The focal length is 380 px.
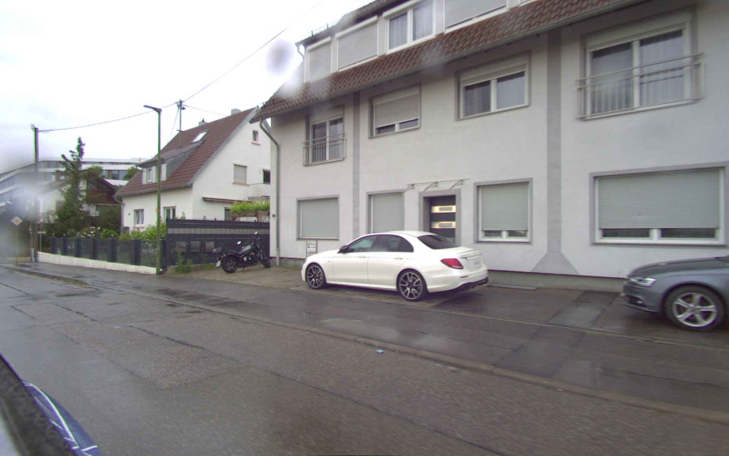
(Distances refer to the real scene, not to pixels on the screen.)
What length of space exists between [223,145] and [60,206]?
101 ft

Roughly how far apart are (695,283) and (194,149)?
25675 mm

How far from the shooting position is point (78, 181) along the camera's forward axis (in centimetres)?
3857

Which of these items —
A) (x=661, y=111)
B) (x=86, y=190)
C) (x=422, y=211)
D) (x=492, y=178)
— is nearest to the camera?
(x=661, y=111)

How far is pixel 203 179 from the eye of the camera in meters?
22.1

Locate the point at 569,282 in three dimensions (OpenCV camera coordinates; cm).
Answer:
(494, 128, 890)

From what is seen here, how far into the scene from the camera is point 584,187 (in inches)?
340

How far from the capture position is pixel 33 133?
2681 centimetres

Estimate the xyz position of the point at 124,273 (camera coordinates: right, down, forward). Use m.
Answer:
(-9.21, 1.80, 14.87)

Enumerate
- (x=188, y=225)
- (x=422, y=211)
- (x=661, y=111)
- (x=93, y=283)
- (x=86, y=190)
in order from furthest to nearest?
(x=86, y=190) > (x=188, y=225) > (x=93, y=283) > (x=422, y=211) > (x=661, y=111)

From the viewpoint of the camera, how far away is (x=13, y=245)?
34.8 metres

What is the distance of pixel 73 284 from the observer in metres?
12.8

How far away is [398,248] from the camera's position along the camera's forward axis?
27.2ft

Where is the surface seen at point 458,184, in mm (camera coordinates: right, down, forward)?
(2792, -1159, 10598)

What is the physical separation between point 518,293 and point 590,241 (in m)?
2.05

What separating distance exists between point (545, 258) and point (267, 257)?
397 inches

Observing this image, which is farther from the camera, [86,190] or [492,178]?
[86,190]

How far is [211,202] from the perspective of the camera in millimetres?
22449

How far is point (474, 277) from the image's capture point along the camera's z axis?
25.2 ft

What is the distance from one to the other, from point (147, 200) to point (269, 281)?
59.8ft

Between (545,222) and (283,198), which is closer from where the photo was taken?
(545,222)

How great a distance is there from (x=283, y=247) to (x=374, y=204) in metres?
4.76

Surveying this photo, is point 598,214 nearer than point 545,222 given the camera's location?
Yes
